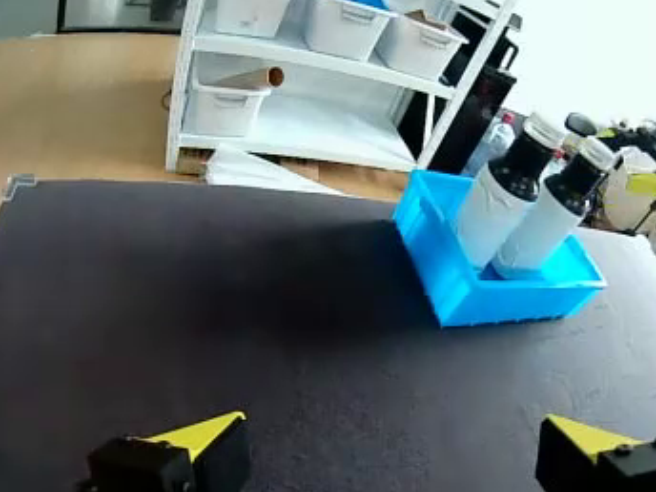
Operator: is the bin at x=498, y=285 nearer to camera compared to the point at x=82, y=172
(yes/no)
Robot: yes
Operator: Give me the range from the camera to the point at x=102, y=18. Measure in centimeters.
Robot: The point at x=102, y=18 sits about 233.3 cm away.
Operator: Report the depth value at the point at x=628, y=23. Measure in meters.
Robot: It's about 1.651 m away.
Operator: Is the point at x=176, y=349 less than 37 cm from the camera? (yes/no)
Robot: yes
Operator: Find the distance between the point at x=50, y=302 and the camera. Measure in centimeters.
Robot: Roughly 27.2 cm from the viewpoint.
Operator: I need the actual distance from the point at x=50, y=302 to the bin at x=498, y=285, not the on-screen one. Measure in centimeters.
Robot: My estimate is 39.5 cm.
